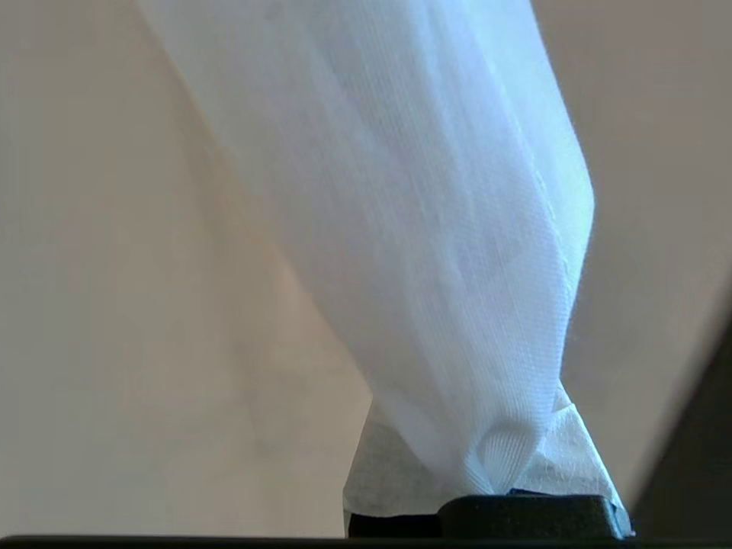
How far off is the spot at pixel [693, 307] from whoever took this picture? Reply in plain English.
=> The spot at pixel [693, 307] lies at roughly 243 millimeters from the camera.
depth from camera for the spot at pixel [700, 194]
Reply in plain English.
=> The spot at pixel [700, 194] appears at a camera distance of 214 millimeters.
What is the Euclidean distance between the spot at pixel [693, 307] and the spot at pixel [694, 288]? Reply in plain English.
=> Measured in 3D, the distance from the spot at pixel [693, 307] to the spot at pixel [694, 288] is 12 millimeters.
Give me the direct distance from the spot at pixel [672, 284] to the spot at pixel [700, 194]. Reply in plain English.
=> Going straight from the spot at pixel [672, 284] to the spot at pixel [700, 194] covers 49 millimeters.
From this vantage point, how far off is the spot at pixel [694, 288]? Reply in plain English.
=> The camera sees the spot at pixel [694, 288] at a depth of 238 millimeters.
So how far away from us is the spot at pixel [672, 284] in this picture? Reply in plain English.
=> From the look of it, the spot at pixel [672, 284] is 239 millimeters from the camera.
